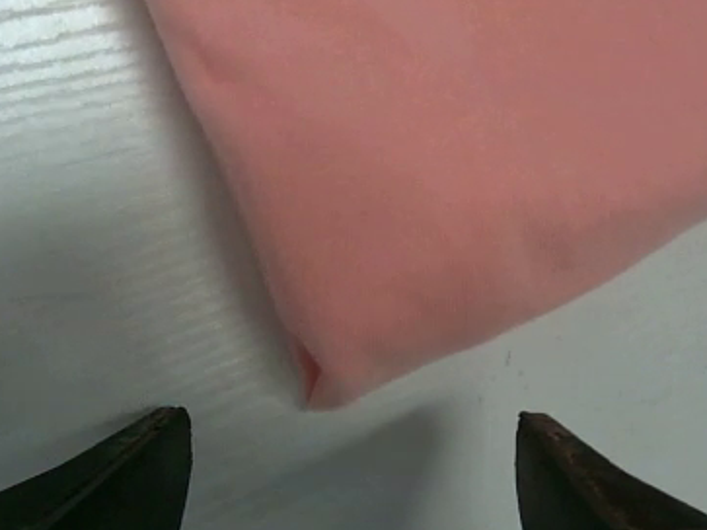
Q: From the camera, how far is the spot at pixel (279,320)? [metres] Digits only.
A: 0.155
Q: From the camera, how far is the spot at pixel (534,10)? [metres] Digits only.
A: 0.165
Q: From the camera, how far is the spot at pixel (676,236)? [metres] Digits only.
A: 0.193
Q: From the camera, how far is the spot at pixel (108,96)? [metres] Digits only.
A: 0.139
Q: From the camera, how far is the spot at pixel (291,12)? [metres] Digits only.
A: 0.144
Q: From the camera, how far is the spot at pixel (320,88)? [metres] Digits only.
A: 0.148
